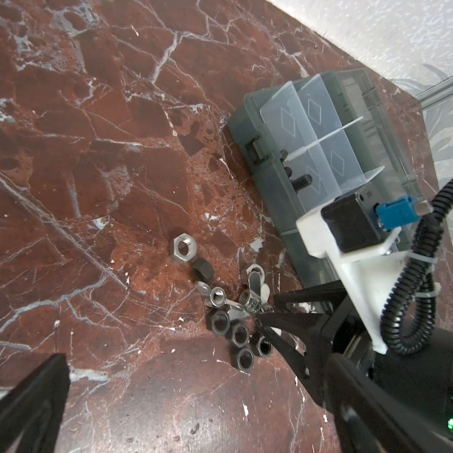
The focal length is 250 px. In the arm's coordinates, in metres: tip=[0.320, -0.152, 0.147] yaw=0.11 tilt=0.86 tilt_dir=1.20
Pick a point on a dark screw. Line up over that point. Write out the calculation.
Dark screw: at (301, 182)
Where the gripper would land: (117, 333)
Error right in the picture ≈ 0.198 m
Error up in the picture ≈ 0.155 m
Picture right, in the arm's axes = (cos(yaw), sin(yaw)) = (cos(0.11), sin(0.11)) = (0.994, 0.110)
Picture up, in the arm's axes = (-sin(yaw), cos(yaw)) = (-0.110, 0.994)
Move = error right · picture right + error up · picture up = 0.198 · (0.994, 0.110) + 0.155 · (-0.110, 0.994) = (0.180, 0.176) m
New position = tip + move = (0.320, -0.152) + (0.180, 0.176) = (0.500, 0.024) m
Length of the move = √(0.180² + 0.176²) = 0.252 m
Already lined up (within 0.02 m)? 0.252 ≥ 0.02, so no
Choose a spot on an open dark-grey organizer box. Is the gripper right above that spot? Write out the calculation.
Open dark-grey organizer box: at (270, 164)
Where the gripper would land: (117, 333)
Error right in the picture ≈ 0.138 m
Error up in the picture ≈ 0.157 m
Picture right, in the arm's axes = (cos(yaw), sin(yaw)) = (cos(0.11), sin(0.11)) = (0.994, 0.110)
Picture up, in the arm's axes = (-sin(yaw), cos(yaw)) = (-0.110, 0.994)
Move = error right · picture right + error up · picture up = 0.138 · (0.994, 0.110) + 0.157 · (-0.110, 0.994) = (0.120, 0.171) m
New position = tip + move = (0.320, -0.152) + (0.120, 0.171) = (0.440, 0.019) m
Length of the move = √(0.120² + 0.171²) = 0.209 m
Lined up (within 0.02 m)? 0.209 ≥ 0.02, so no
